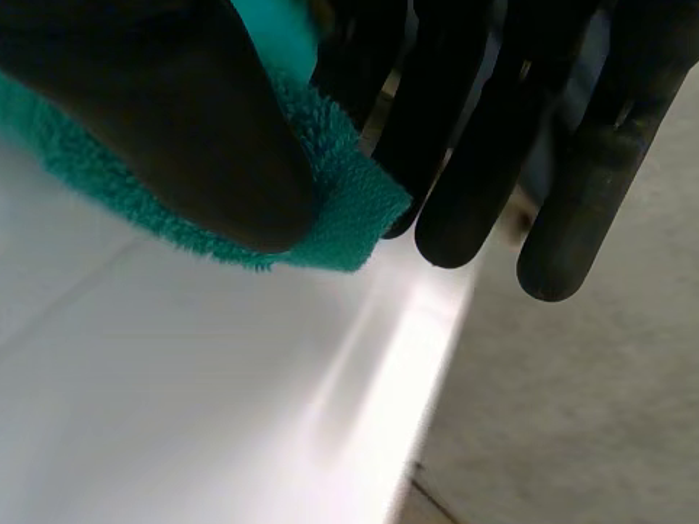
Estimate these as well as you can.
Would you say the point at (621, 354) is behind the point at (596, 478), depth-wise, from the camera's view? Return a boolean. false
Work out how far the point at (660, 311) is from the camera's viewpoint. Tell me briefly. About 74.9 centimetres from the camera.
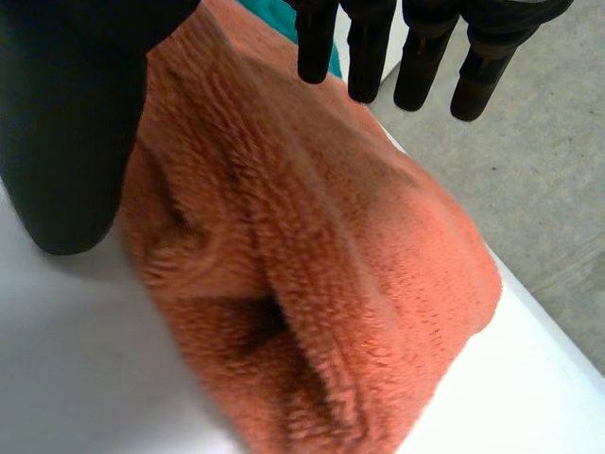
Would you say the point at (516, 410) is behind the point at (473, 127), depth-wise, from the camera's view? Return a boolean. false
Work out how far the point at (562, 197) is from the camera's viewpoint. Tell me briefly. About 60.9 centimetres from the camera.
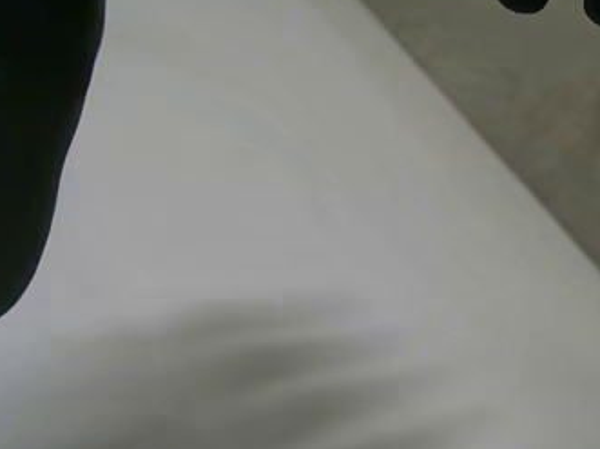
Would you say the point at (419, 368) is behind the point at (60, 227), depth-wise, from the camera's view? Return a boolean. true
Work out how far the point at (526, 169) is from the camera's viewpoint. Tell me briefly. About 70.7 centimetres from the camera.
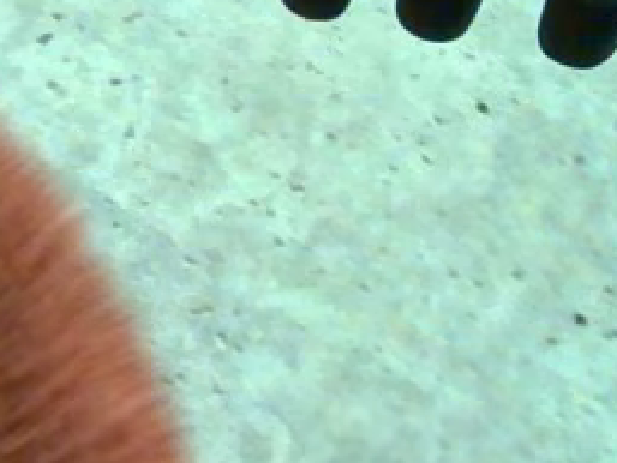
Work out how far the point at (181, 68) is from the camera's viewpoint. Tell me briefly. About 56.8 centimetres from the camera.
